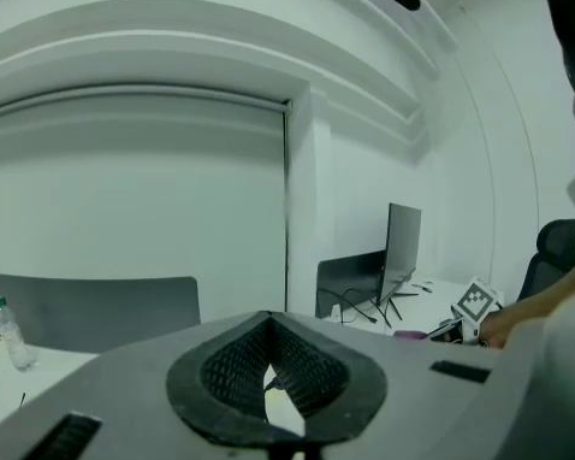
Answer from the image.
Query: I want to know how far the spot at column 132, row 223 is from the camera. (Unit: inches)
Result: around 22.6 in
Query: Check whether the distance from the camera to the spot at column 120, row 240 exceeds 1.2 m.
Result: no
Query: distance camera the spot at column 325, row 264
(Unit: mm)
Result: around 680 mm
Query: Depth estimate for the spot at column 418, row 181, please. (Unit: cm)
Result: around 120.9 cm
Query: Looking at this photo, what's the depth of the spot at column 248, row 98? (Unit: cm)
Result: around 73.4 cm
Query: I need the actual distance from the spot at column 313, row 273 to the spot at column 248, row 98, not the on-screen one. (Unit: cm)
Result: around 86.4 cm
